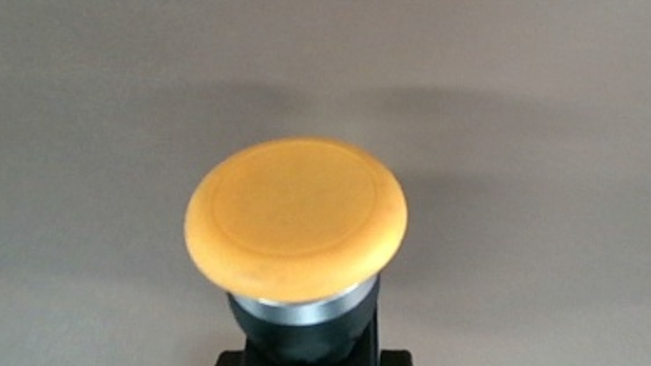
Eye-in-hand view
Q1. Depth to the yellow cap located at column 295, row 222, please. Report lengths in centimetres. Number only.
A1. 11.2

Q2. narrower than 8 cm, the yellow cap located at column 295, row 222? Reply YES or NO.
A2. YES

